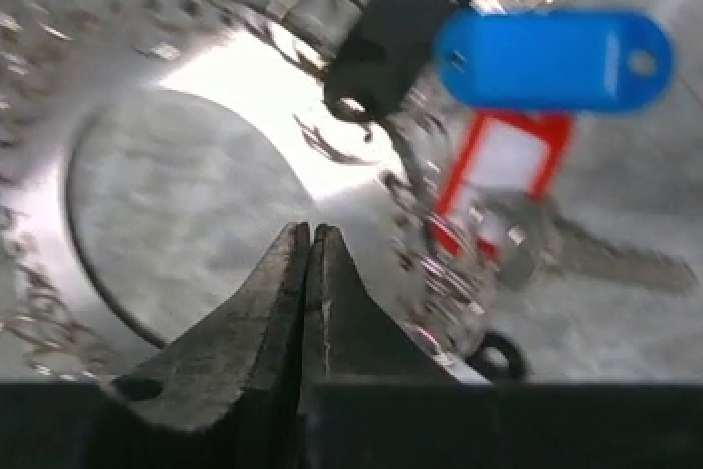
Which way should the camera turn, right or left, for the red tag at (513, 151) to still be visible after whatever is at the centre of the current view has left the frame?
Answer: right
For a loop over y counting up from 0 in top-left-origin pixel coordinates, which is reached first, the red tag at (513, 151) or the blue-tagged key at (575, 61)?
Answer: the blue-tagged key
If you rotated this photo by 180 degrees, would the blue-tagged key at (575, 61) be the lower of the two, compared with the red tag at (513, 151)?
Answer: yes
